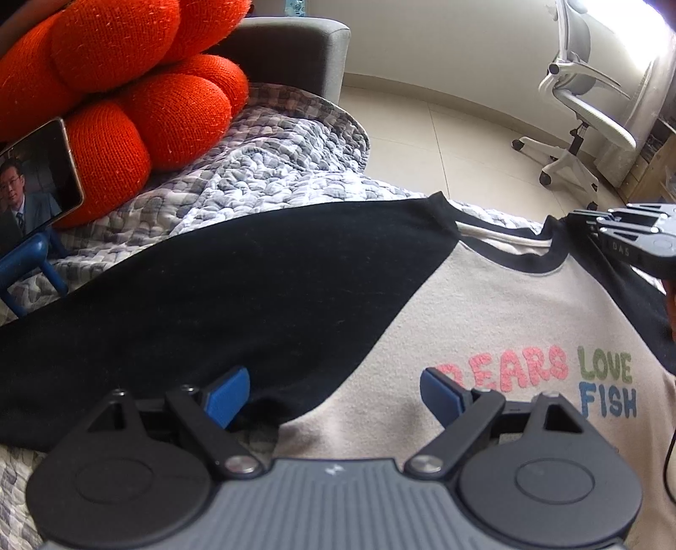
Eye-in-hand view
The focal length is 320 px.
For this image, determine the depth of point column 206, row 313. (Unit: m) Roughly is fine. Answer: 0.17 m
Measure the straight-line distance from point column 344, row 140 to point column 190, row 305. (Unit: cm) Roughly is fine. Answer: 38 cm
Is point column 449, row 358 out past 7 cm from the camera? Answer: Yep
